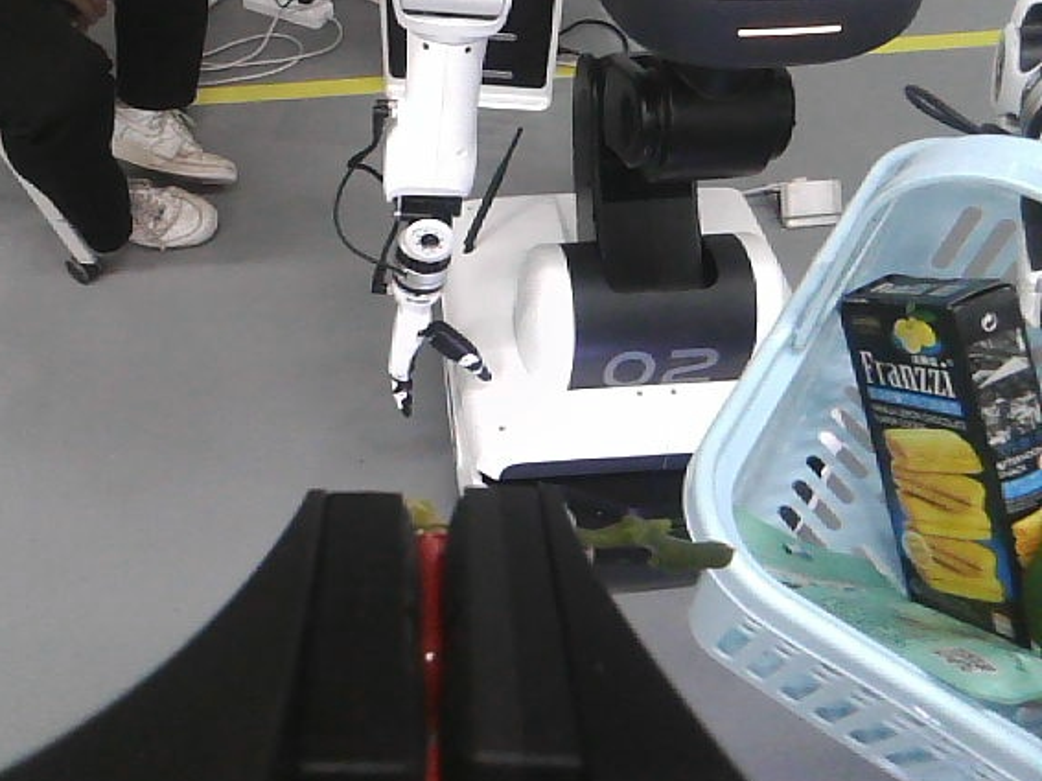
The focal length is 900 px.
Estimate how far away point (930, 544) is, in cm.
43.3
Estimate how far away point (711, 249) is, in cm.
105.1
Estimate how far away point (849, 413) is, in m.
0.49
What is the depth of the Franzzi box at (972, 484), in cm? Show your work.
Physical size ≈ 16.3 cm
Edges: (922, 279), (1010, 638)
Size in pixels = √((1010 - 922)² + (638 - 279)²) = 370 px
Distance = focal length · physical size / size in pixels = 900 · 16.3 / 370 = 39.6 cm
